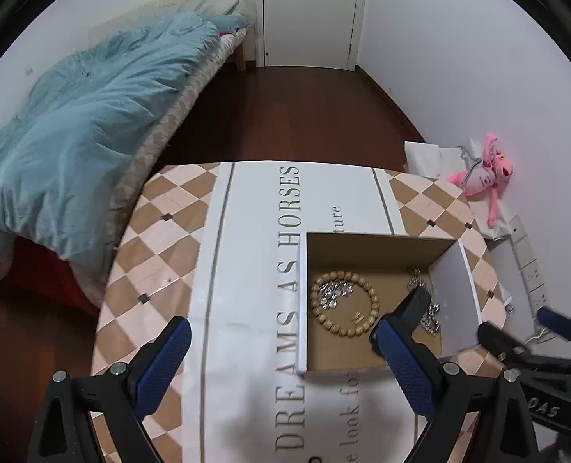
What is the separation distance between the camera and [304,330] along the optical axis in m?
0.164

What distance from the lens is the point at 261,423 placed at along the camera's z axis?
174 millimetres

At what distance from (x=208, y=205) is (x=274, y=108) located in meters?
1.270

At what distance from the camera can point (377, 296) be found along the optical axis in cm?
24.7

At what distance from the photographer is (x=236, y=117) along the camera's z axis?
4.204 ft

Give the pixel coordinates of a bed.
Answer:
[67, 141]

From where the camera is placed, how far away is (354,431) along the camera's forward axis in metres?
0.168

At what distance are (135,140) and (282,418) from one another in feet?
1.664

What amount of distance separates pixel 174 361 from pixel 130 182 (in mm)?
421

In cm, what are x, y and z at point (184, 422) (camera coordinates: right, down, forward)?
(-10.2, 18.9, 16.7)

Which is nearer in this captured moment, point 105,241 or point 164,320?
point 164,320

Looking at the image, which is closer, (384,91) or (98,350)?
(98,350)

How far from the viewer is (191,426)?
16.5 cm

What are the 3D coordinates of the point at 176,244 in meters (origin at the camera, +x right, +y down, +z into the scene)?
(-0.140, 0.015, 0.284)

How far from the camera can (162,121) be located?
479mm

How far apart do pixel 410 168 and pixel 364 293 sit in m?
0.764

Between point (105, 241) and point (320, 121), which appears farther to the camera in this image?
point (320, 121)

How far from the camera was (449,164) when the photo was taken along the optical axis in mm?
782
